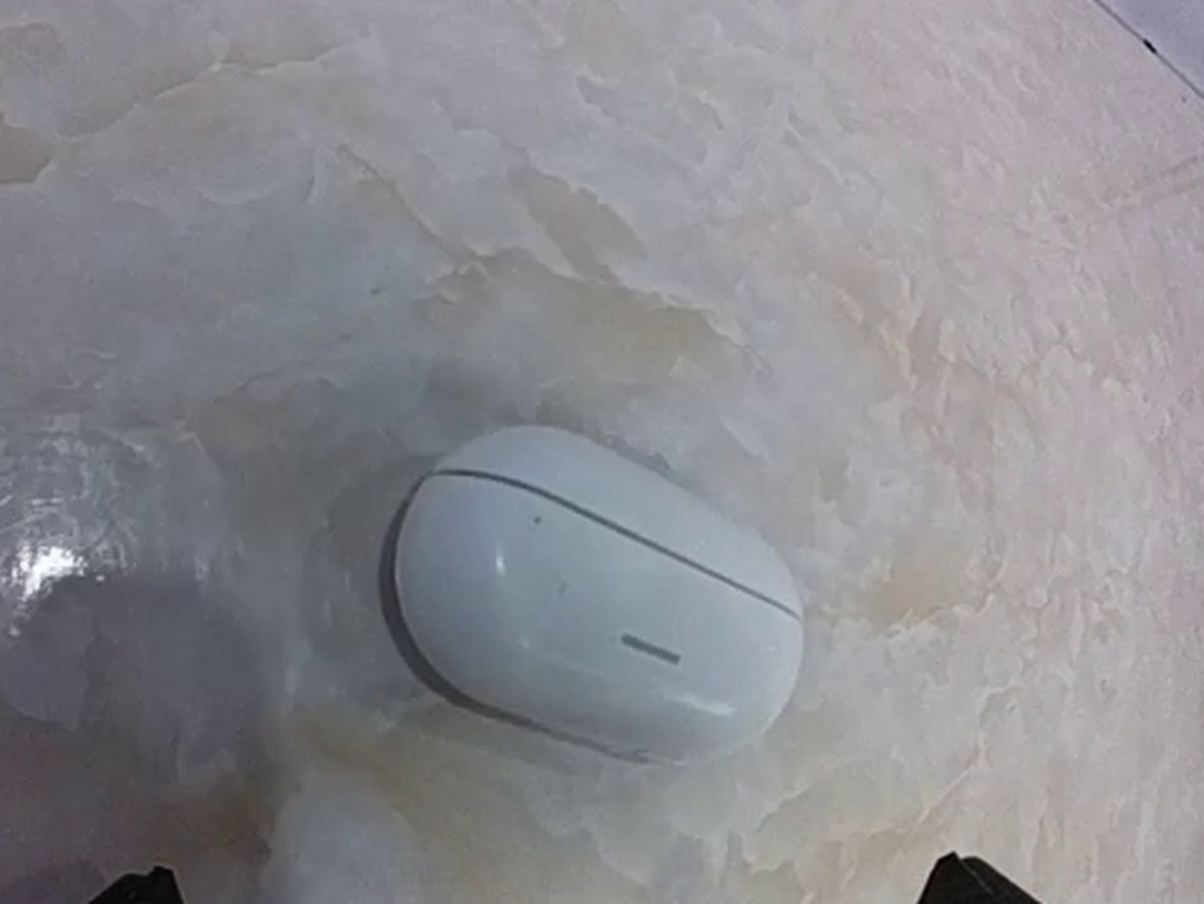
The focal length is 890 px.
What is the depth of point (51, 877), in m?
0.097
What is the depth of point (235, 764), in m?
0.112
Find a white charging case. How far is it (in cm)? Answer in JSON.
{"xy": [573, 598], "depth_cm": 11.4}
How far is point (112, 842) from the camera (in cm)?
10.2
